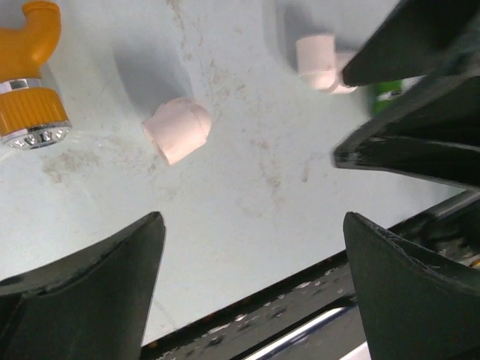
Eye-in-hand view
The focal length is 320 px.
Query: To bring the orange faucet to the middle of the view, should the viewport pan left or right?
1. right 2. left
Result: 2
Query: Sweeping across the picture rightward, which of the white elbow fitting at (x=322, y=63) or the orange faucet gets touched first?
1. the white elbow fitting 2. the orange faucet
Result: 2
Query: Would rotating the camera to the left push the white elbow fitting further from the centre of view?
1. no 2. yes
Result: 2
